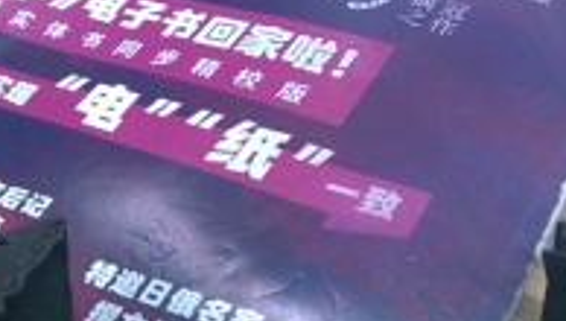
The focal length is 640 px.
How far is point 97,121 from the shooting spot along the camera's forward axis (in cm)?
12.5

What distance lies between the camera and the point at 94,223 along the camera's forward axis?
4.39 inches

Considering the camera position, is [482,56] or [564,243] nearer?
[564,243]

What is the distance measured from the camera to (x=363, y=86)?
12.6 centimetres

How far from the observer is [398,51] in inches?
5.13

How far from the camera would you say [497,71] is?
0.412 feet

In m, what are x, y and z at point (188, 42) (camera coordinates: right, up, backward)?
(-0.020, 0.025, -0.137)

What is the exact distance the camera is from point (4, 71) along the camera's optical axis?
0.445 ft

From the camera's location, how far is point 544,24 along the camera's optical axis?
0.432 ft

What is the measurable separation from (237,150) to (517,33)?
0.200 feet

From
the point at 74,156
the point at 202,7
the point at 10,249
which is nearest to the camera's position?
the point at 10,249

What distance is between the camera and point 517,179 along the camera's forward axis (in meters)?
0.111

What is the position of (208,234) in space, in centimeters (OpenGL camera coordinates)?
(-1.3, -1.3, -10.8)

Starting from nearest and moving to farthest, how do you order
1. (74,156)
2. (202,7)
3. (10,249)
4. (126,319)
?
(10,249), (126,319), (74,156), (202,7)

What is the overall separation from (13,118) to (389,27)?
0.260 feet

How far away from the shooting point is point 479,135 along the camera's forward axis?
0.383 ft

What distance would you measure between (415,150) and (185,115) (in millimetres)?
44

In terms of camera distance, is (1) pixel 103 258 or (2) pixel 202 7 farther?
(2) pixel 202 7

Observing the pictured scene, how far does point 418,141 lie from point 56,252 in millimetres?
67

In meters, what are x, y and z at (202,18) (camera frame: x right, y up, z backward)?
(-0.018, 0.030, -0.140)

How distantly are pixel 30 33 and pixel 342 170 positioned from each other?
7.8 cm

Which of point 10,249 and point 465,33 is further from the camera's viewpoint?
point 465,33
